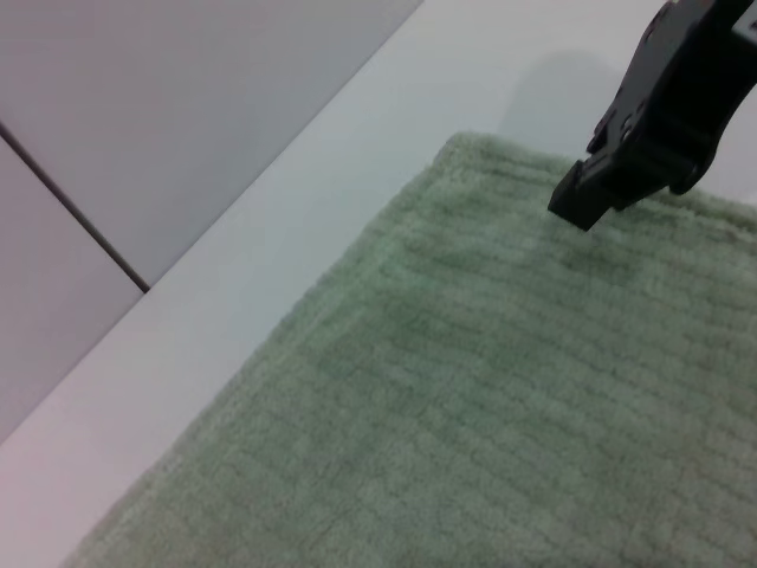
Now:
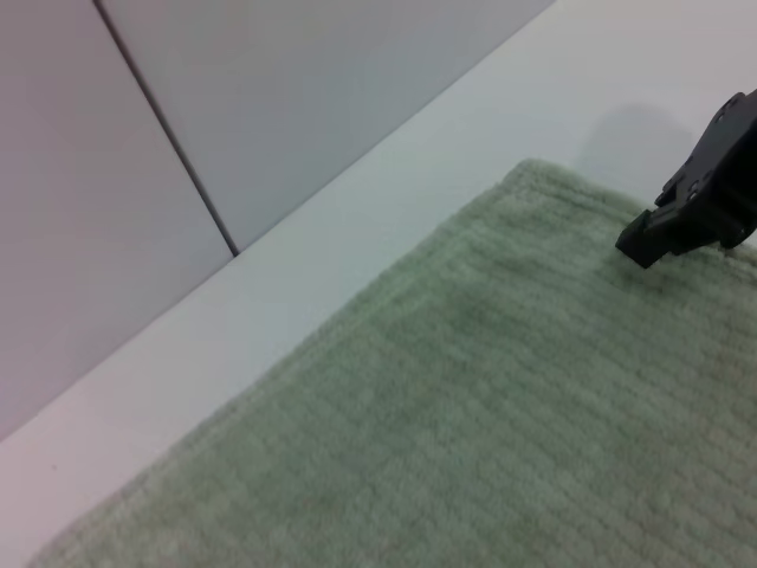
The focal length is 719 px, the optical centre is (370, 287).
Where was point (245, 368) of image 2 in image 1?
[162, 428]
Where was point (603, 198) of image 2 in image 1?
[547, 166]
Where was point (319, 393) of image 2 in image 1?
[246, 450]
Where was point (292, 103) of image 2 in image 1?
[176, 108]
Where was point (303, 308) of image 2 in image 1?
[223, 345]
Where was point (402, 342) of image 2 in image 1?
[337, 372]
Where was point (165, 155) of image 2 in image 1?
[25, 194]
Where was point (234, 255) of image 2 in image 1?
[144, 291]
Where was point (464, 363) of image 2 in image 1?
[410, 389]
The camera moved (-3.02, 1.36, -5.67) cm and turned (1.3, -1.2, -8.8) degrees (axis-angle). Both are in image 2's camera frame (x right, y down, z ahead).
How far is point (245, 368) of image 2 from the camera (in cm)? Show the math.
In image 1: (162, 428)
Lens distortion: small
Without the rotation = (162, 428) rotated by (-1.3, 1.2, 8.8) degrees = (157, 412)
Parallax in x = 157 - 245 = -88 px
Pixels from centre = 157 - 370 = -213 px
Depth = (focal length · move right - pixels from centre · move ahead) / parallax = (719 · (-3.02) - (-213) · (-5.67)) / (-88) = (-2171.38 - 1207.71) / (-88) = -3379.09 / (-88) = 38.4 cm
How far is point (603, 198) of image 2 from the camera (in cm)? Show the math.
In image 1: (547, 166)
Lens distortion: small
Without the rotation = (547, 166) rotated by (-1.3, 1.2, 8.8) degrees = (578, 212)
Parallax in x = 578 - 603 = -25 px
Pixels from centre = 578 - 370 = 208 px
Depth = (focal length · move right - pixels from centre · move ahead) / parallax = (719 · (-3.02) - 208 · (-5.67)) / (-25) = (-2171.38 - (-1179.36)) / (-25) = -992.02 / (-25) = 39.7 cm
